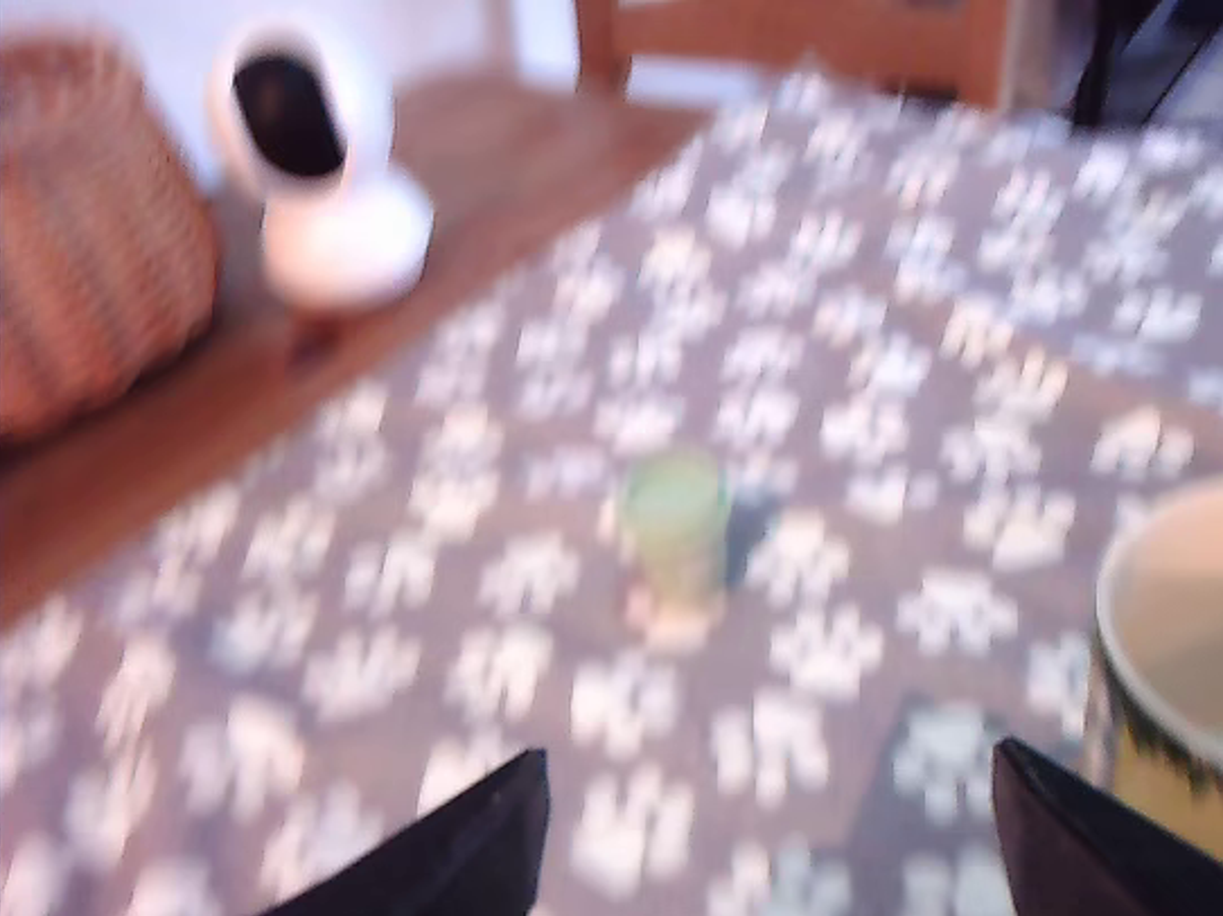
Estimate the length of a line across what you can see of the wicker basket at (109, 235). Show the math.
Real size ≈ 16.1 cm
Opposite edges: (106, 401), (109, 42)
Size in pixels = √((109 - 106)² + (401 - 42)²) = 359 px
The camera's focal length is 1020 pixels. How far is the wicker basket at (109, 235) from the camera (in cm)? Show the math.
Depth = focal length · real size / size in pixels = 1020 · 16.1 / 359 = 45.7 cm
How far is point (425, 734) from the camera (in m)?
0.314
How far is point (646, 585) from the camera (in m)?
0.349
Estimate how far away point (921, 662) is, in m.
0.310
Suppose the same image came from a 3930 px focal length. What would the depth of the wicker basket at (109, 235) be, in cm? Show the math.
Depth = focal length · real size / size in pixels = 3930 · 16.1 / 359 = 176.2 cm
